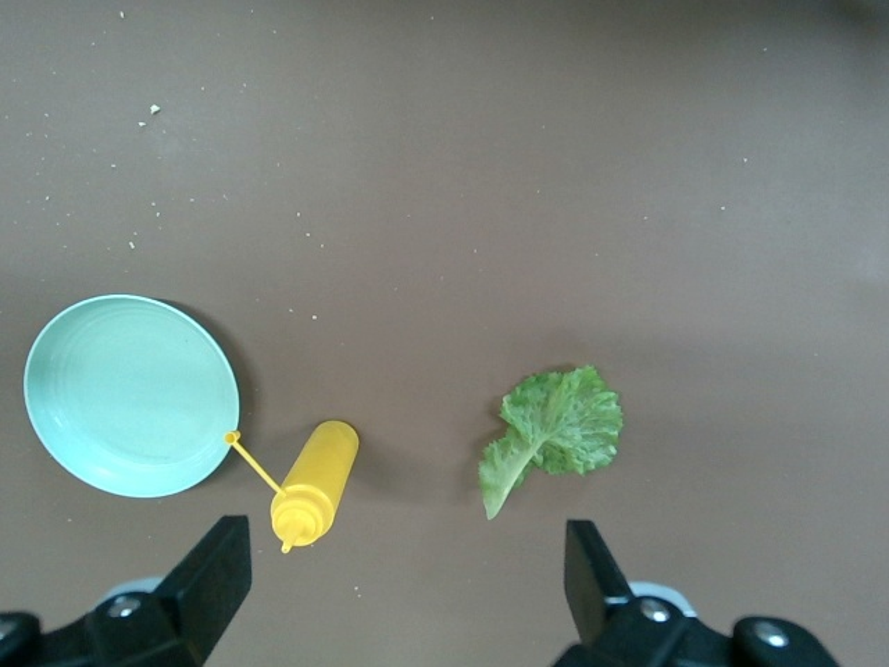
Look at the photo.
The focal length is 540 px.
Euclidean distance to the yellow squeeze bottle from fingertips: 25.0 cm
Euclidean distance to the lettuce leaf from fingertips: 37.3 cm
